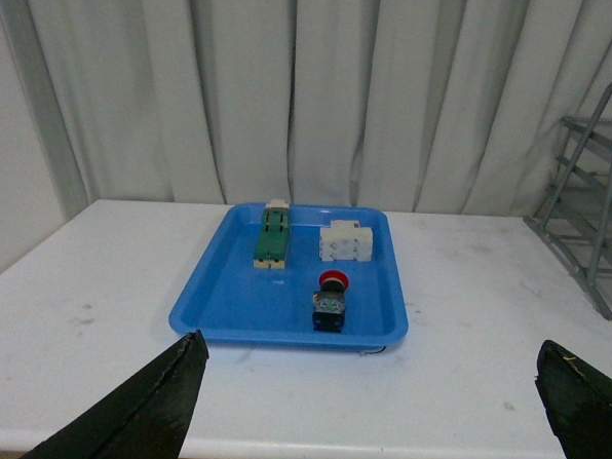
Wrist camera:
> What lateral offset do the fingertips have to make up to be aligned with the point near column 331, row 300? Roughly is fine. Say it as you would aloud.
left: five millimetres
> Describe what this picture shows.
A blue tray holding a green object, a white blocky object and a black object with a red round part sits on a white table in front of a pale curtain, with dark gripper fingers at the lower edges.
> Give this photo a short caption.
Small objects in a tray on a white table
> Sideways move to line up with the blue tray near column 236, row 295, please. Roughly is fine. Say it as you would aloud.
left: one hundred twenty-seven millimetres
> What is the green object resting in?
A blue tray
